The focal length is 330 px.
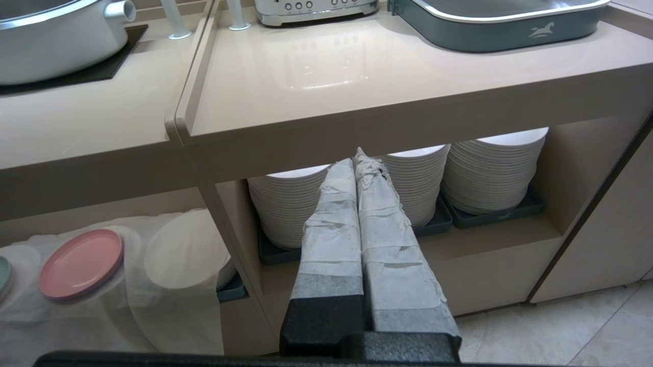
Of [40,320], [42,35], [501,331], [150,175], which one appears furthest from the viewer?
[501,331]

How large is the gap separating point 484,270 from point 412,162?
448mm

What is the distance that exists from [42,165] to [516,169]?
3.091 ft

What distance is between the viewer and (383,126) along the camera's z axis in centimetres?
51.3

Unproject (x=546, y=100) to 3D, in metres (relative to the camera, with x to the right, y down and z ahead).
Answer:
(0.361, -0.144, 0.533)

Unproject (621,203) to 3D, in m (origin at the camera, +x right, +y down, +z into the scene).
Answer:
(0.739, 0.041, 0.813)

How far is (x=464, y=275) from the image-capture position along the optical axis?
0.94 metres

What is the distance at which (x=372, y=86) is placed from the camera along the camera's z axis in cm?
53.4

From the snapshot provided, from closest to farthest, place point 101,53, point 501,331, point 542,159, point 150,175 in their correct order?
point 150,175, point 101,53, point 542,159, point 501,331

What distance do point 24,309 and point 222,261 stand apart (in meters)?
0.47

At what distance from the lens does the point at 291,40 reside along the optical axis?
28.50 inches

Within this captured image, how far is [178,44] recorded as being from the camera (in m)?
0.77

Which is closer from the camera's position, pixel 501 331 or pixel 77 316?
pixel 77 316

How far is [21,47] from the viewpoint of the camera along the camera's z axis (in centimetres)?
60.6

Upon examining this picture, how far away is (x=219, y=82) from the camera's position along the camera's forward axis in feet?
1.95

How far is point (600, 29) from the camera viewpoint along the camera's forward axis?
24.98 inches

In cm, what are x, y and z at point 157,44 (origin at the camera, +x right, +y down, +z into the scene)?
(-40.8, -34.2, 77.6)

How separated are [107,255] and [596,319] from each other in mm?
1537

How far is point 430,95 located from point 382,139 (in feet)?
0.33

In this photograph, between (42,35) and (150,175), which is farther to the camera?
(42,35)

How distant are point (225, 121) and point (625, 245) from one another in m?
1.21

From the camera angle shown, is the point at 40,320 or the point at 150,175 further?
the point at 40,320

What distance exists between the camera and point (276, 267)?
2.864 ft
